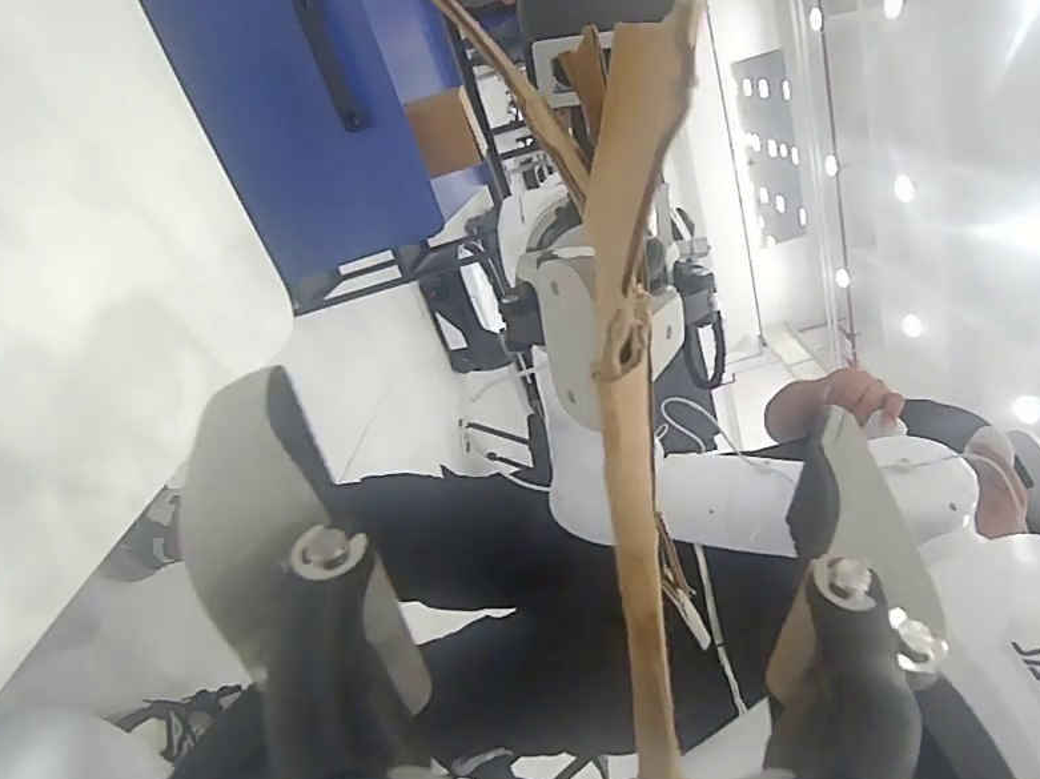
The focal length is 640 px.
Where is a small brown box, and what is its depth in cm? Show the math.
Pixel: (441, 120)
Edges: (432, 95), (458, 169)
Size in pixels = sqrt((458 - 432)^2 + (169 - 95)^2) = 78 px
Actual size ≈ 9.0 cm
Distance from the camera = focal length * actual size / size in pixels = 640 * 9.0 / 78 = 73.8 cm
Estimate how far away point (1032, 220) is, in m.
5.021
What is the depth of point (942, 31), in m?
5.307
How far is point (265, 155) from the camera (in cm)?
69.8
